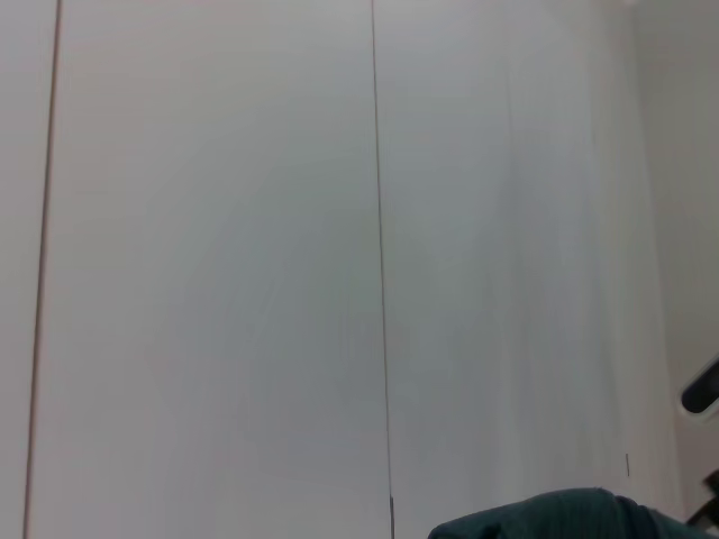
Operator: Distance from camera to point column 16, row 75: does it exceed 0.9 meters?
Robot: no
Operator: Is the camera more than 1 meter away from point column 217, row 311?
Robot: no
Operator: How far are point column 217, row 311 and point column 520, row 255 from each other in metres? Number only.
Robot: 0.576
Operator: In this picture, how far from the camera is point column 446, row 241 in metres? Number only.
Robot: 0.847
